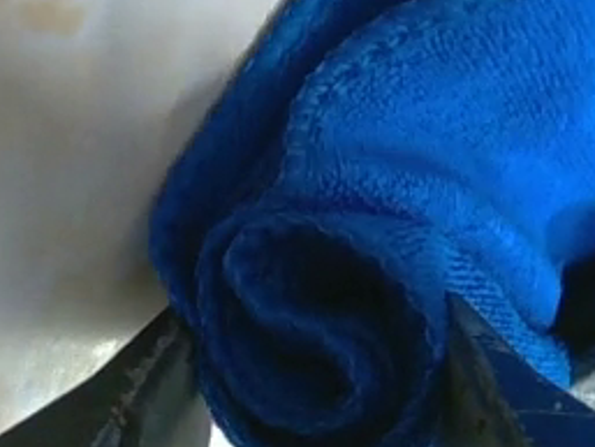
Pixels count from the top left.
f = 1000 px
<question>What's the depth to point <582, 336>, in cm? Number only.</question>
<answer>19.5</answer>
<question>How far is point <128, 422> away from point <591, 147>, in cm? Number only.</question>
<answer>9.5</answer>
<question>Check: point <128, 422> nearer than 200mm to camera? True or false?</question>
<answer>true</answer>
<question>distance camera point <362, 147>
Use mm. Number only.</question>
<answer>133</answer>
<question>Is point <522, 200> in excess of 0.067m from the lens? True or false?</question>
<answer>true</answer>
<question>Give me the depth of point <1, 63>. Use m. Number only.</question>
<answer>0.106</answer>
